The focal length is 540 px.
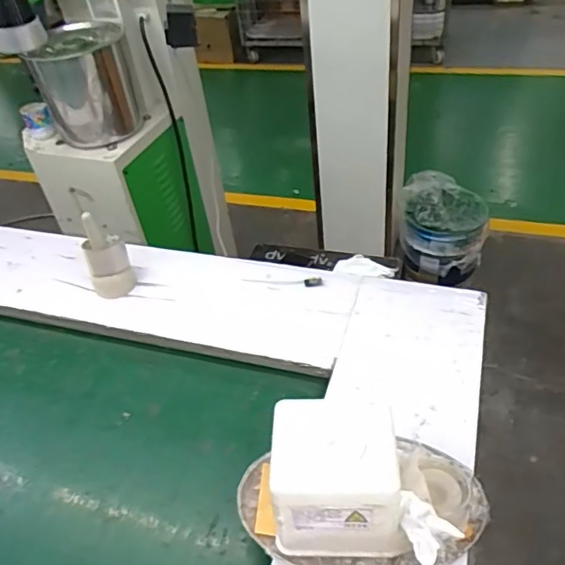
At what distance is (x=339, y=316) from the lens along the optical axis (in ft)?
3.41

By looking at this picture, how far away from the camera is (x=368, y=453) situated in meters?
0.64

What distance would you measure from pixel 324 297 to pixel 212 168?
0.96m

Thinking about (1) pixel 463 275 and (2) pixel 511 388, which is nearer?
(2) pixel 511 388

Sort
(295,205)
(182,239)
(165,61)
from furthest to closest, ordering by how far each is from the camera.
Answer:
(295,205) → (182,239) → (165,61)

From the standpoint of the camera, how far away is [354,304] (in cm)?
105.7

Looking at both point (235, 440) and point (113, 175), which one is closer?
point (235, 440)

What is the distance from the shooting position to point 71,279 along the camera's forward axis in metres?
1.26

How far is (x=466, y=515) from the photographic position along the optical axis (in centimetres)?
70.5

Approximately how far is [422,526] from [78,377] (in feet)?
2.37

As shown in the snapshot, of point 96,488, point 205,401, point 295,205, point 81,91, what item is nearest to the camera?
point 96,488

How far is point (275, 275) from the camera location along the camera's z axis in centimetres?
116.0

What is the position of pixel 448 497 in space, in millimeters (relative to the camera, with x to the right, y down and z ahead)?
(217, 281, 709)

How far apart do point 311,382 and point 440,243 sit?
114.8 centimetres

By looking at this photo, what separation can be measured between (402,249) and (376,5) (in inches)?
35.25

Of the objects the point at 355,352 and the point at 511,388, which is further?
the point at 511,388

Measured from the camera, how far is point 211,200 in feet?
6.18

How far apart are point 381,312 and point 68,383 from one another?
622mm

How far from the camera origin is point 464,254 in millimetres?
1948

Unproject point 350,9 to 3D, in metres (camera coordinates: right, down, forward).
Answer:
(0.198, -0.794, 1.580)

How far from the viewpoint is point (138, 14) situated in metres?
1.48

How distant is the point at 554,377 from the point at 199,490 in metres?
1.35

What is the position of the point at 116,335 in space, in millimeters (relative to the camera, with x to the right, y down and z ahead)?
(-336, 108, 1099)
